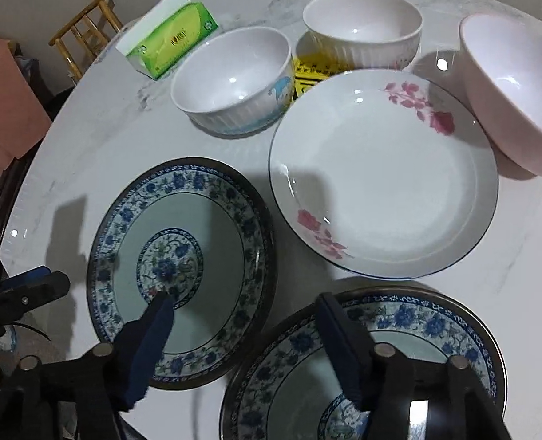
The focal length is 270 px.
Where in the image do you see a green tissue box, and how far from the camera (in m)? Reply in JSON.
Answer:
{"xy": [170, 35], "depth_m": 0.304}

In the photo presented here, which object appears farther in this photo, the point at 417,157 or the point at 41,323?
the point at 41,323

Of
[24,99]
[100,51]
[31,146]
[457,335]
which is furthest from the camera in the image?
[31,146]

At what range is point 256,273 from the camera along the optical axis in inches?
7.38

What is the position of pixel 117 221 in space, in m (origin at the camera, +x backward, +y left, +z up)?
(-0.245, 0.155, -0.002)

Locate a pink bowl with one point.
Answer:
(532, 93)

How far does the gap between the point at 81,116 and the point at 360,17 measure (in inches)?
19.45

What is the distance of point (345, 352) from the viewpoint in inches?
3.11

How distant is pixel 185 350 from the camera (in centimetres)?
18.7

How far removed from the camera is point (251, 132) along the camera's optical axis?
0.250 m

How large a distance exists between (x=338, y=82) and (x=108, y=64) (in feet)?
1.771

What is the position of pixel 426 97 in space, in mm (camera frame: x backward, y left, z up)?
(-185, -133, 101)

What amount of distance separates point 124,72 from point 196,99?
295 mm

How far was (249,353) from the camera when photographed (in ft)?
0.527

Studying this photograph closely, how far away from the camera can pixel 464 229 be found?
0.493ft

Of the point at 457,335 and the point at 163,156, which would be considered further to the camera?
the point at 163,156

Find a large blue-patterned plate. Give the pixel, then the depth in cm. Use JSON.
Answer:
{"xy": [181, 270], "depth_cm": 21.6}

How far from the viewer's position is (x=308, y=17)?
0.203 m

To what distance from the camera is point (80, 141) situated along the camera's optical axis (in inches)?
14.47

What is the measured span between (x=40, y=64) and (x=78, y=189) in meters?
2.243
